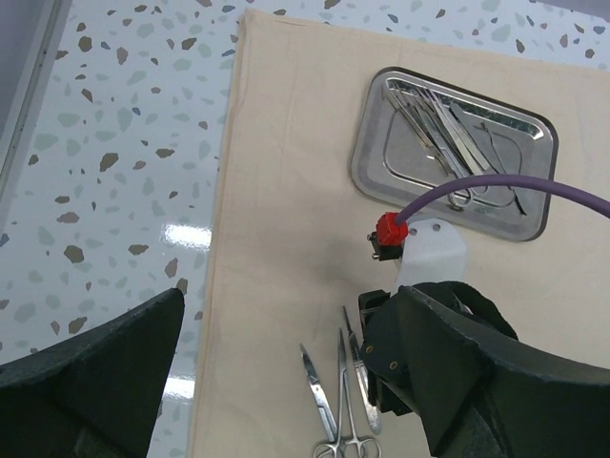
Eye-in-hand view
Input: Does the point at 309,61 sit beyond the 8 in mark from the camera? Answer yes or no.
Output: Yes
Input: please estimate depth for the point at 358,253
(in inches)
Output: 16.2 in
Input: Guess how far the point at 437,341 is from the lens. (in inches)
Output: 4.1 in
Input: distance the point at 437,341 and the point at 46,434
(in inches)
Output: 3.7 in
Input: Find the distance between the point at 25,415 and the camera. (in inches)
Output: 2.5 in
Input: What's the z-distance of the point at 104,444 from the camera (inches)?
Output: 3.5 in
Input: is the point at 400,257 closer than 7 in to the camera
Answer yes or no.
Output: No
